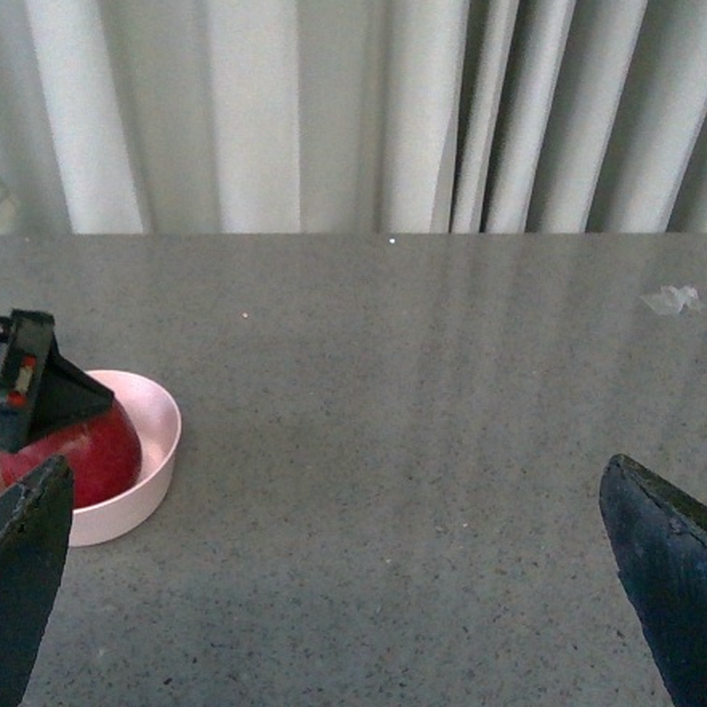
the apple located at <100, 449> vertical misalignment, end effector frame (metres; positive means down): 0.166
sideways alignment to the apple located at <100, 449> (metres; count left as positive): 0.111
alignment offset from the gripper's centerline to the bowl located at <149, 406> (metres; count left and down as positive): (0.097, 0.184)
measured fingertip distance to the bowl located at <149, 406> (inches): 13.2
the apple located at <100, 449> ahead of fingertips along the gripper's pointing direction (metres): 0.198
